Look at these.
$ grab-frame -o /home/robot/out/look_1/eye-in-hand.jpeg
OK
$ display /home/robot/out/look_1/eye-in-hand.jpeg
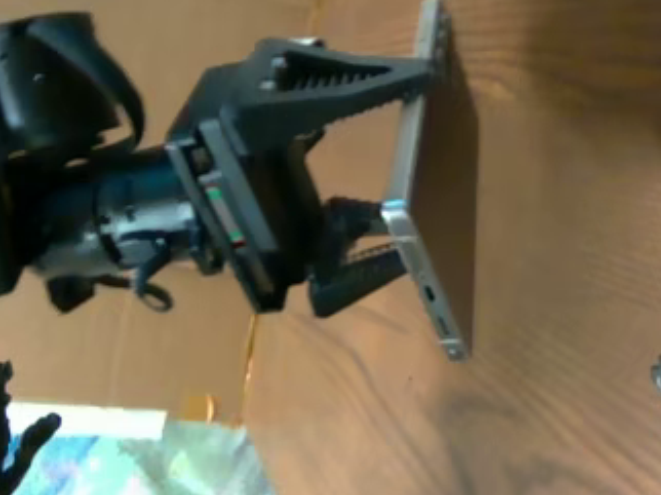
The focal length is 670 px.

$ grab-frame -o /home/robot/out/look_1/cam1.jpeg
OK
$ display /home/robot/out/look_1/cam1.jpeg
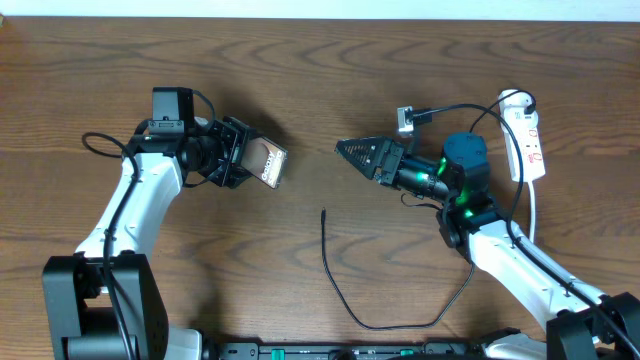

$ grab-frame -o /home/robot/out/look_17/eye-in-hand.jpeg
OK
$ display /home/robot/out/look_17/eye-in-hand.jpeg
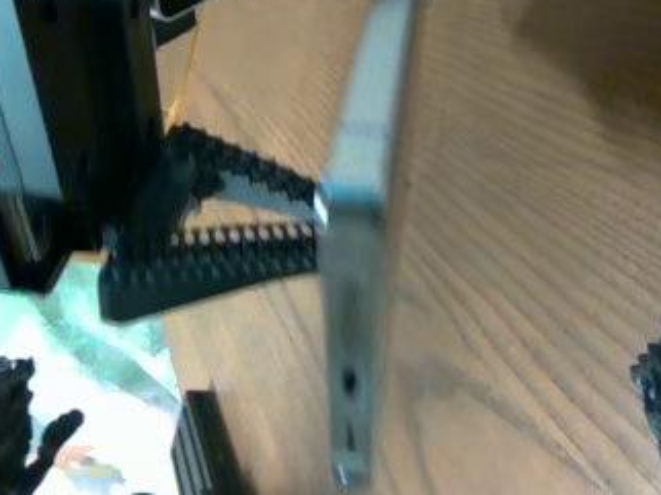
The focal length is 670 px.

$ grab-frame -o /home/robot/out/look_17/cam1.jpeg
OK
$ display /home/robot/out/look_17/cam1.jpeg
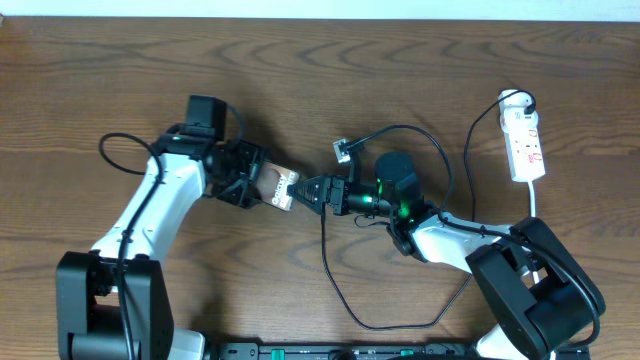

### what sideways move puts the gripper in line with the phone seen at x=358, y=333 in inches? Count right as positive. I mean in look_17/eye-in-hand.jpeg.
0.3

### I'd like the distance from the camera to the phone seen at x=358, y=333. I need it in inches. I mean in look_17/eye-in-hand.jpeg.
3.9

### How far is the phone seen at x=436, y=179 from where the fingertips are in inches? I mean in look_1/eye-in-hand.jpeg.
6.3

